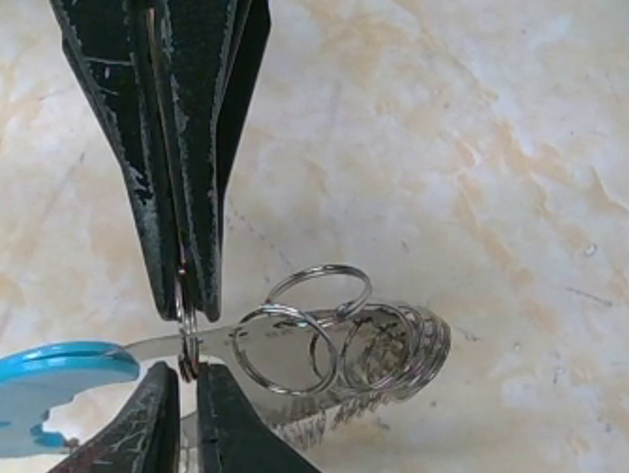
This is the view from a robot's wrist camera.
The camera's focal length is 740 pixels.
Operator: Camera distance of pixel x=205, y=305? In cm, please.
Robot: 14.9 cm from the camera.
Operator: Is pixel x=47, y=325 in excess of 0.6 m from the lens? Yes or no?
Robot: no
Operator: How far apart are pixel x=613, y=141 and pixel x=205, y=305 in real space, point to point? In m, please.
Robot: About 0.274 m, straight-line.
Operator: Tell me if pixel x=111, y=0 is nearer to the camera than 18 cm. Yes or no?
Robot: yes
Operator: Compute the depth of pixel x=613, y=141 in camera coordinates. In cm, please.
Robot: 36.5 cm from the camera.
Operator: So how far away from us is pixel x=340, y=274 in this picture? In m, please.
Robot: Looks like 0.328 m.
